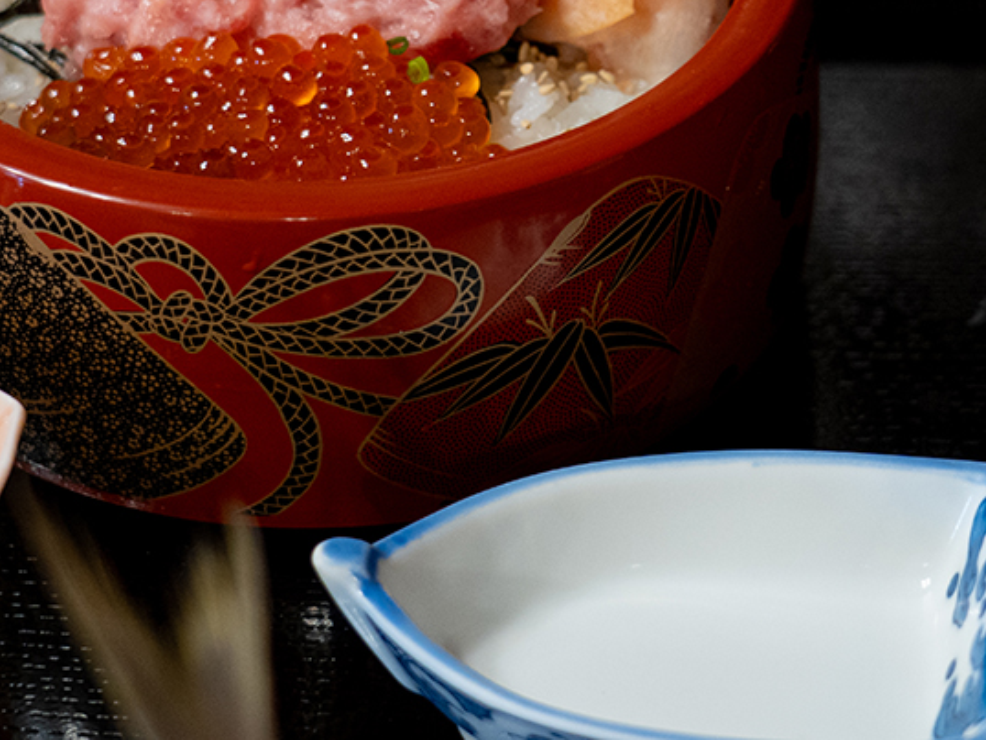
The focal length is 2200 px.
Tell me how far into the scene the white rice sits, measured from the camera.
approx. 40cm
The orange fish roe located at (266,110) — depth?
approx. 36cm
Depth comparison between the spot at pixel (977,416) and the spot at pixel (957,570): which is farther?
the spot at pixel (977,416)
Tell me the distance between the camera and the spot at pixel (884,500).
approx. 33cm
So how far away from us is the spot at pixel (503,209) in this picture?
approx. 34cm
